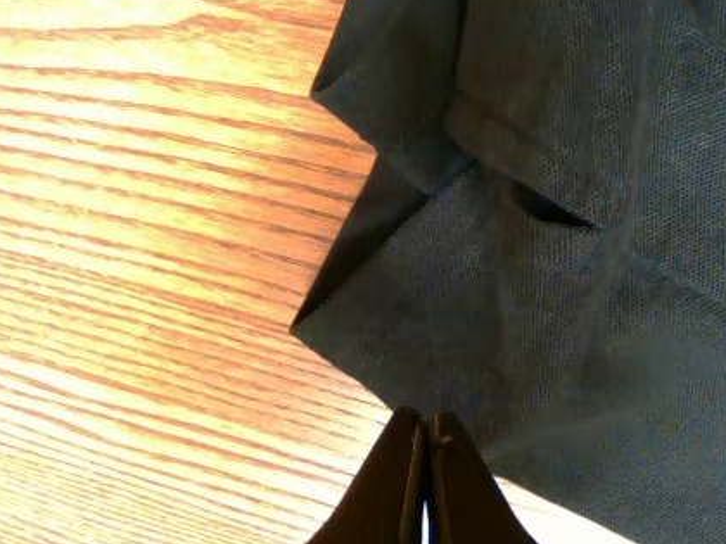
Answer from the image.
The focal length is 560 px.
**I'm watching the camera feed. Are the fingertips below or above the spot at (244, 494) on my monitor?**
above

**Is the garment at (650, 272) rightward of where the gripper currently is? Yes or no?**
yes

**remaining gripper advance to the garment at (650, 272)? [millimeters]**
50

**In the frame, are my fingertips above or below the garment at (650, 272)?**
below

